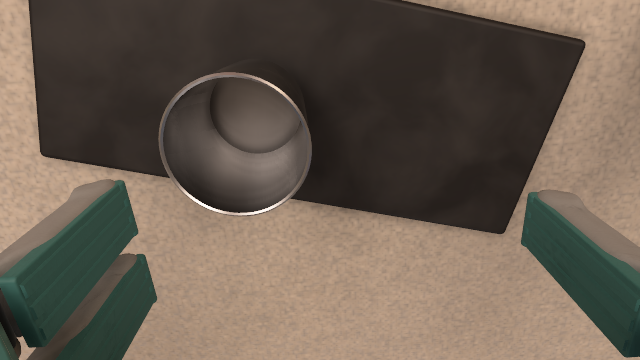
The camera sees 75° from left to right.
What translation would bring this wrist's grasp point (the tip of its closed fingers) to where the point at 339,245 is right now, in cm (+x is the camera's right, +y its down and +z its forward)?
(1.1, 3.4, 18.5)

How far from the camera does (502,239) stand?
1.038 feet

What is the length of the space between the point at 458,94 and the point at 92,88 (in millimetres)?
229

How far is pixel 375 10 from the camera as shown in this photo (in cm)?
24.2

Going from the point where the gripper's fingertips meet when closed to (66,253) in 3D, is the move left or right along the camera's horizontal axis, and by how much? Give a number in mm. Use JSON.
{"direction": "left", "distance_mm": 61}

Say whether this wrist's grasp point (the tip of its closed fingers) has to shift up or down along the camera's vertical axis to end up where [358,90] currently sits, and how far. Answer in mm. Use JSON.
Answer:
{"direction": "up", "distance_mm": 72}

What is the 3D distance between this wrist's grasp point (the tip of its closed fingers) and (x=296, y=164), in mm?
92

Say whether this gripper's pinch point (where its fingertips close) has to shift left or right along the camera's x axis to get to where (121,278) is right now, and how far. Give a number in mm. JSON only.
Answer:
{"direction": "left", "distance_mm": 62}

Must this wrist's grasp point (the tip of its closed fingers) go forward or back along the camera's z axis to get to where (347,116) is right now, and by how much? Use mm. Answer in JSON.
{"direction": "forward", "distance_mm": 136}

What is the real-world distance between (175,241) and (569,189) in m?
0.292

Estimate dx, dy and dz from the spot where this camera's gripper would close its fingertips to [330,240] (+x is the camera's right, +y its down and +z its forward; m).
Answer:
(0.004, 0.030, 0.183)

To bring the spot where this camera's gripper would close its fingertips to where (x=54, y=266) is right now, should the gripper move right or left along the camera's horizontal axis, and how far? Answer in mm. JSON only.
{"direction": "left", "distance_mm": 61}

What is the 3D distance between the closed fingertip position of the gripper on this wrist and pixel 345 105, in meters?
0.148

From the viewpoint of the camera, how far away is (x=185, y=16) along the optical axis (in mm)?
243

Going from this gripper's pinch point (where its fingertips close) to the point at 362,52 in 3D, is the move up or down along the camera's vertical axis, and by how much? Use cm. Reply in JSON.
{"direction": "up", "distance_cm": 9.3}

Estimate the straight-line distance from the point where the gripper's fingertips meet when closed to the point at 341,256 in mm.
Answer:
194

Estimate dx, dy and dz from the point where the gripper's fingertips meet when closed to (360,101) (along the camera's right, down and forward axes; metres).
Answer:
(0.022, -0.066, 0.132)

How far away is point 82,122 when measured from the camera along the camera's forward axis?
0.267 meters

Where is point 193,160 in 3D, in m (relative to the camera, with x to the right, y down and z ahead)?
(-0.067, -0.010, 0.219)

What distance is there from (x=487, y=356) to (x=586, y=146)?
19.8 centimetres
